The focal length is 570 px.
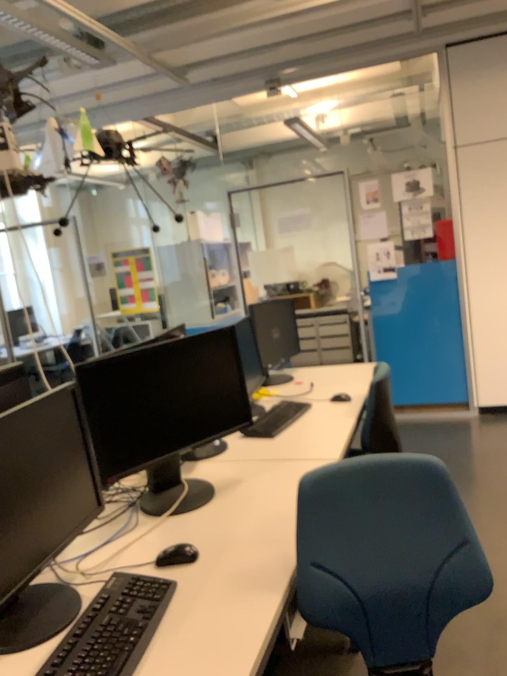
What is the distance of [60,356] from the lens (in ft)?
7.63

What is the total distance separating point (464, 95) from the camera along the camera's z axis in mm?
4203

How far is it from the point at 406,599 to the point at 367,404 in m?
1.21

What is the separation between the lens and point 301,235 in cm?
474

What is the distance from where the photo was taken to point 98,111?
452 centimetres

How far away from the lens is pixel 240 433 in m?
2.38

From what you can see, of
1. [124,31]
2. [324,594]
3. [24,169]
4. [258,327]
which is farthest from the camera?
[124,31]

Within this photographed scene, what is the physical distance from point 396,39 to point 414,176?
38.7 inches

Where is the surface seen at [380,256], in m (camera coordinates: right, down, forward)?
(1.02, -0.65, 4.61)

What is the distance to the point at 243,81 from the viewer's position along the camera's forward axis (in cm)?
437

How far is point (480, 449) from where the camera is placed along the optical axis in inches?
151

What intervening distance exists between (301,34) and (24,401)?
2.95m

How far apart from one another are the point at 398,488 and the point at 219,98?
4.04 m

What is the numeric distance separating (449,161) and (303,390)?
2.44 meters

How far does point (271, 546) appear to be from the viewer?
1.48 metres

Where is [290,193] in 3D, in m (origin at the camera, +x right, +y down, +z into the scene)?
(0.30, -1.19, 4.72)

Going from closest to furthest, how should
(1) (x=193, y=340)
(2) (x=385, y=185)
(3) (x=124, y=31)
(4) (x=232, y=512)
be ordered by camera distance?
(4) (x=232, y=512), (1) (x=193, y=340), (3) (x=124, y=31), (2) (x=385, y=185)

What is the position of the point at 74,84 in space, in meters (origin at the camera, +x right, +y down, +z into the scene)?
(-1.23, -1.71, 3.87)

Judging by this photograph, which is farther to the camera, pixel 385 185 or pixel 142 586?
pixel 385 185

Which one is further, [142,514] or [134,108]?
[134,108]

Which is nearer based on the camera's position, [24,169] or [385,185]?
[24,169]

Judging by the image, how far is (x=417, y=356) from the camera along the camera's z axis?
467 cm

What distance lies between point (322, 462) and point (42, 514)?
104cm
